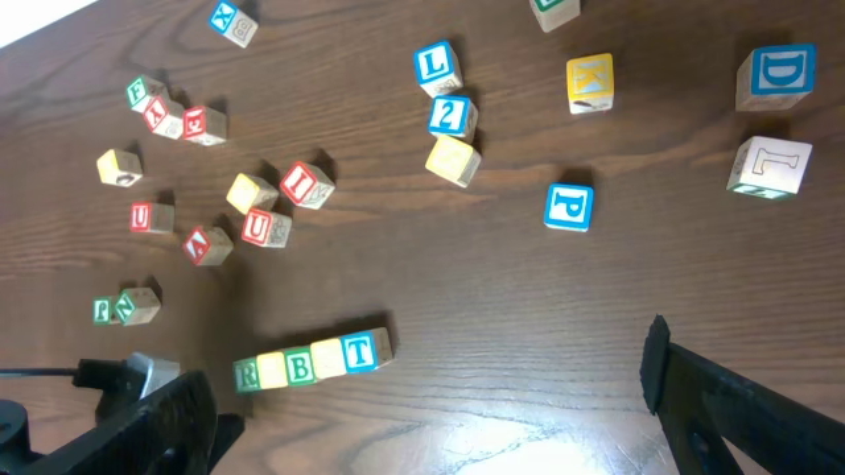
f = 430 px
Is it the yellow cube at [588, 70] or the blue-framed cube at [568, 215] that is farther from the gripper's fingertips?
yellow cube
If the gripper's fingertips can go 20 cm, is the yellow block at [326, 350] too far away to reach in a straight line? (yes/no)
yes
